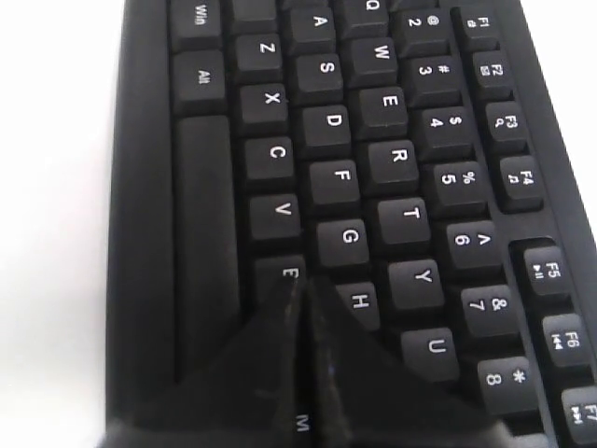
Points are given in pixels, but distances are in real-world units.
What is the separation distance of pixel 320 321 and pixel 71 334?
0.287ft

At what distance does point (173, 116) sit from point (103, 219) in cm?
4.0

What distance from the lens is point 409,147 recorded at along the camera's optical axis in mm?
144

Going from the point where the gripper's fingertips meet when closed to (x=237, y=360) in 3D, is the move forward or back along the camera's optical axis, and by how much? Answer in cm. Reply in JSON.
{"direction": "back", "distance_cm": 4.5}

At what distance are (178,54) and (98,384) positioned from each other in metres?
0.105

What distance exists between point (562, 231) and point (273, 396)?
0.114m

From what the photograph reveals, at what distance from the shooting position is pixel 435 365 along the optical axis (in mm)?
124

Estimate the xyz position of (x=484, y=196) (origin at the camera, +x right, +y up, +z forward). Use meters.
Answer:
(0.056, 0.003, 0.139)

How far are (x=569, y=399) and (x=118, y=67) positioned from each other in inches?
6.71

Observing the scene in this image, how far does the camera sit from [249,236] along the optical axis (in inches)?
5.26

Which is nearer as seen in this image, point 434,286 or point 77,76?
point 434,286

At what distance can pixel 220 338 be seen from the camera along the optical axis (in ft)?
0.411

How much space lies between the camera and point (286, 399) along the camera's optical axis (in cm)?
6.2

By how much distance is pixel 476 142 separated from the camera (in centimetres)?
14.8

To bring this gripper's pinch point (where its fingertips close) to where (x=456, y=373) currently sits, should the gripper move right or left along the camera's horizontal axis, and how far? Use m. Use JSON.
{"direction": "right", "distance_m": 0.041}

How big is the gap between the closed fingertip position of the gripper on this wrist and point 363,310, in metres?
0.019

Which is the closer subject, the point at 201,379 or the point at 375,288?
the point at 201,379

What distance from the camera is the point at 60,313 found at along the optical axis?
140 millimetres

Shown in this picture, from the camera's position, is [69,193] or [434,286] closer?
[434,286]

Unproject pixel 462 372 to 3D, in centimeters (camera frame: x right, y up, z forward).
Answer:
(4.4, -4.5, 12.4)

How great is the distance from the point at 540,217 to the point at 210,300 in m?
0.101

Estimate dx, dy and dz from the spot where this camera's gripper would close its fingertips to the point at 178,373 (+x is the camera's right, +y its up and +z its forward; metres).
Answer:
(-0.034, -0.011, 0.004)

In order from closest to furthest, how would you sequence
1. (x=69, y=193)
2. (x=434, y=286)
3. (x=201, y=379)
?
(x=201, y=379)
(x=434, y=286)
(x=69, y=193)

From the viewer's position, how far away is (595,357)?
127 millimetres

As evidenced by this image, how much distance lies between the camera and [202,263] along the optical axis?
132 millimetres

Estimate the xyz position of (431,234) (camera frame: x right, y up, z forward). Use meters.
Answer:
(0.040, -0.009, 0.138)

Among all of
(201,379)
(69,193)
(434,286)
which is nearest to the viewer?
(201,379)
